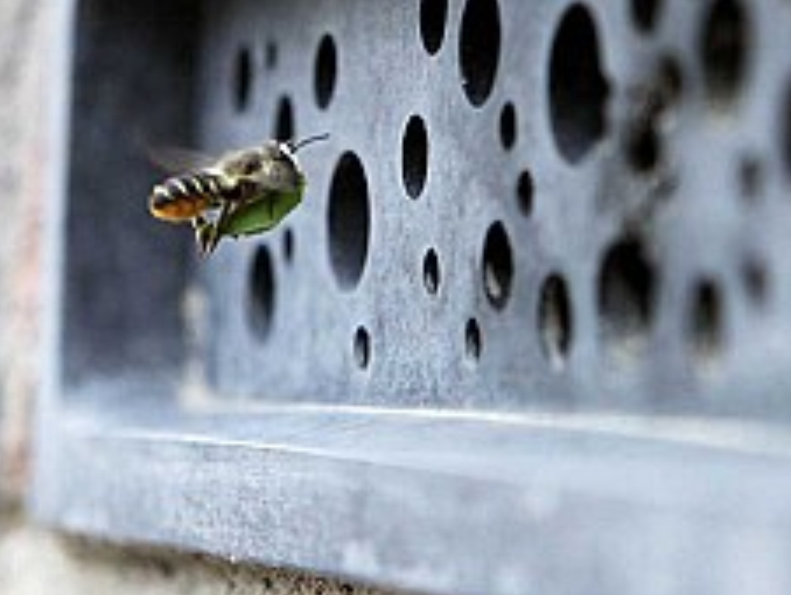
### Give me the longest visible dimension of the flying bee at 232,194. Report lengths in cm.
1.4 cm

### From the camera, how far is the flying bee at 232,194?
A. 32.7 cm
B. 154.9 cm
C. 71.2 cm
A. 32.7 cm

